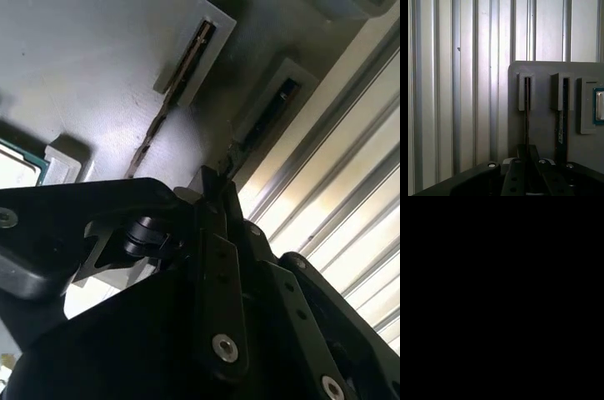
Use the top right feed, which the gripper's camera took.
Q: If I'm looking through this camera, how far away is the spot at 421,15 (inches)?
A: 6.6 inches.
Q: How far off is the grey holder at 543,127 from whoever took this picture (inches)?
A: 6.5 inches.
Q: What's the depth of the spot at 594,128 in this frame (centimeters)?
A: 15.8 centimeters.
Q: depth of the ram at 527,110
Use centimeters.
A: 15.3 centimeters.
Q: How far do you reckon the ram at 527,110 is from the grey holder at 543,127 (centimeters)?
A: 2.8 centimeters.
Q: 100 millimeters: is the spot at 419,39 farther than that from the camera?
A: Yes.
